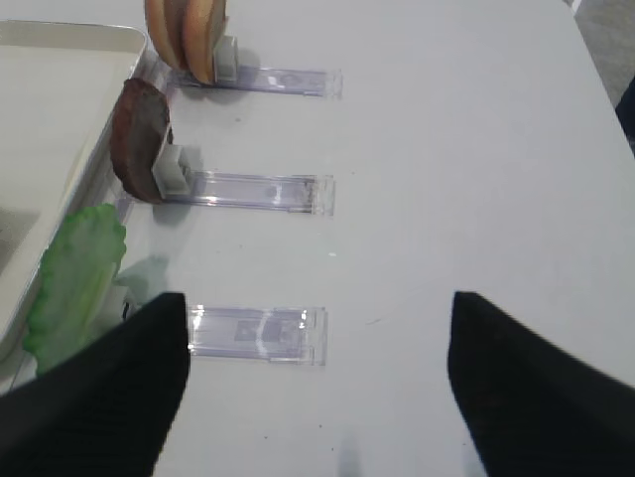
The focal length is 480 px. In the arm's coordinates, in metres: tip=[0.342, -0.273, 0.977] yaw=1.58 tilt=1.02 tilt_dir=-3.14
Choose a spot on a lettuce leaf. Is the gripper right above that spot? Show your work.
Lettuce leaf: at (74, 283)
Where the gripper would land: (313, 472)
Error right in the image ≈ -0.131 m
Error up in the image ≈ 0.079 m
Image right, in the arm's axes = (cos(yaw), sin(yaw)) = (cos(1.58), sin(1.58)) = (-0.009, 1.000)
Image up, in the arm's axes = (-sin(yaw), cos(yaw)) = (-1.000, -0.009)
Move = error right × image right + error up × image up = -0.131 × (-0.009, 1.000) + 0.079 × (-1.000, -0.009) = (-0.078, -0.132) m
New position = tip + move = (0.342, -0.273) + (-0.078, -0.132) = (0.264, -0.405) m
Distance to move = √((-0.078)² + (-0.132)²) = 0.153 m
Lined up (within 0.02 m)? 0.153 ≥ 0.02, so no
